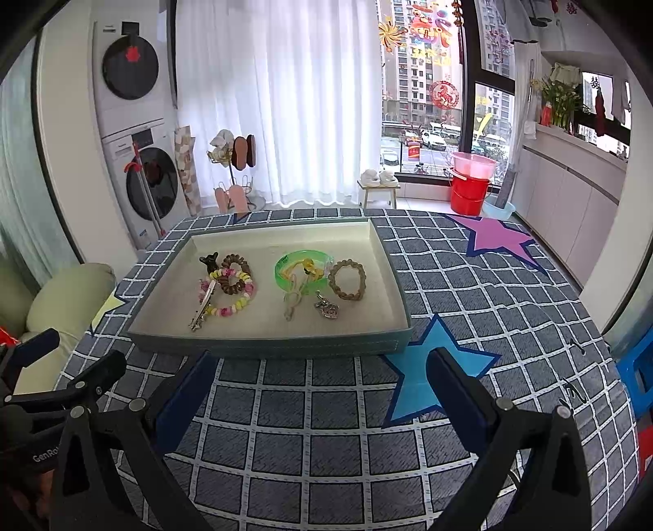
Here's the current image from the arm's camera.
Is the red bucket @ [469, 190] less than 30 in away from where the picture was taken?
no
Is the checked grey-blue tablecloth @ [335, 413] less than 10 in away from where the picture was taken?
yes
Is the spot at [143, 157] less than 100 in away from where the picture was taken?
yes
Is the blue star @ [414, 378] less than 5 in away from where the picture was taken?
no
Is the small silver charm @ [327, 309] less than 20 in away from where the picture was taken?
yes
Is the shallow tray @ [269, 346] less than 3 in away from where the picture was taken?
no
